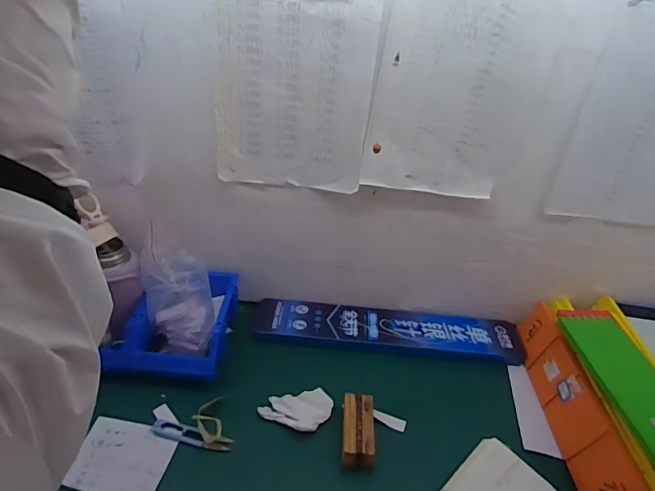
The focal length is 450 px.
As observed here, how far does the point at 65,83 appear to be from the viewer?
205 mm

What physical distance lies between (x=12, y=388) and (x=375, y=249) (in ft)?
1.984

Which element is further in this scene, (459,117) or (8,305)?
(459,117)

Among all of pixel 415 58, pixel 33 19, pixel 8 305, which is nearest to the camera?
pixel 8 305

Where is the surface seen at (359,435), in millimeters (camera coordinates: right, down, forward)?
(40, 241, 566)

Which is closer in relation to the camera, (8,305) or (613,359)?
(8,305)

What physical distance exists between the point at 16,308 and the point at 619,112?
27.69 inches

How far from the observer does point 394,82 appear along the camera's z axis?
1.916ft

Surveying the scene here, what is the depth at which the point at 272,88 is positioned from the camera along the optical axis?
1.945ft

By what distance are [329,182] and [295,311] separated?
242 mm

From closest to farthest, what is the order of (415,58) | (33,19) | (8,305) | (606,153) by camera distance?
(8,305) → (33,19) → (415,58) → (606,153)

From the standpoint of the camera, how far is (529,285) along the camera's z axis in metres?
0.753

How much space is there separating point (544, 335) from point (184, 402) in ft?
1.839

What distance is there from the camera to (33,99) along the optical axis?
18.7cm

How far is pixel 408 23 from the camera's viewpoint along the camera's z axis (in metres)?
0.549

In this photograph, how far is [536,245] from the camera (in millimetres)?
709

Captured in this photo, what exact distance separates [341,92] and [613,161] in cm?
39.8

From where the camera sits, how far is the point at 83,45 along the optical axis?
57.1cm

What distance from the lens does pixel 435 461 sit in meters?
0.585

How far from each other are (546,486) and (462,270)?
1.088 feet

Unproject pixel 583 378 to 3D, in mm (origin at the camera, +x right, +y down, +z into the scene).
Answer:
(350, 182, 611)

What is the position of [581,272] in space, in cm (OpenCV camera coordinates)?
(41.9, 4.4, 73.7)

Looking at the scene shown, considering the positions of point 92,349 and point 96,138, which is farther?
point 96,138
